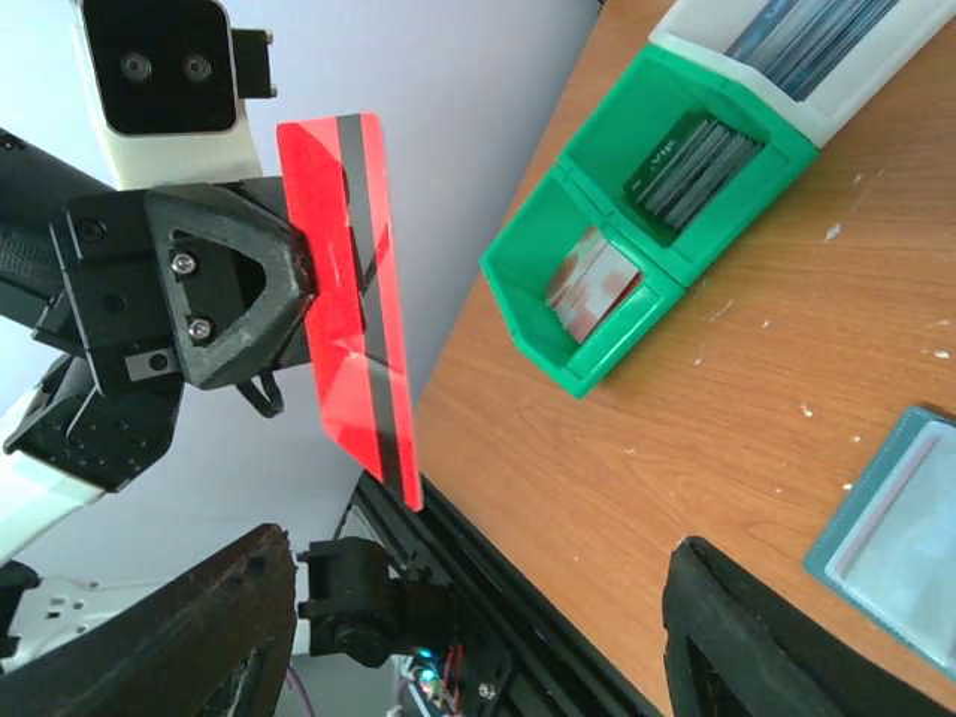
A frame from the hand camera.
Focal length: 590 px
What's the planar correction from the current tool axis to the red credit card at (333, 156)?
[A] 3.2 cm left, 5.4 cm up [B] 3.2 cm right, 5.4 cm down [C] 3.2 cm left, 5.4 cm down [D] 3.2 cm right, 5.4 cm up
[A] 3.2 cm left, 5.4 cm up
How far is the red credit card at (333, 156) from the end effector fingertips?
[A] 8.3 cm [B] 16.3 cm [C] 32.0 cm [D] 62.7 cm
[A] 8.3 cm
